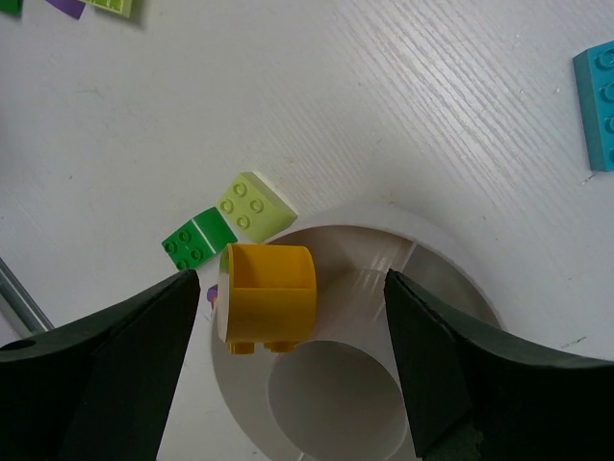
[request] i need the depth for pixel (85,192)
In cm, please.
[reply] 32.8cm
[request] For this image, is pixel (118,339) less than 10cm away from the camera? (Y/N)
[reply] Y
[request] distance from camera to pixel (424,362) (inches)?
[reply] 3.9in
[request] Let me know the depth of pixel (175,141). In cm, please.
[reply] 29.0cm
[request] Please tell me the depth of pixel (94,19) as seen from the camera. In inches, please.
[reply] 11.4in
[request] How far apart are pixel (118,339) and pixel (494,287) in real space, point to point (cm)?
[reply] 22.7cm
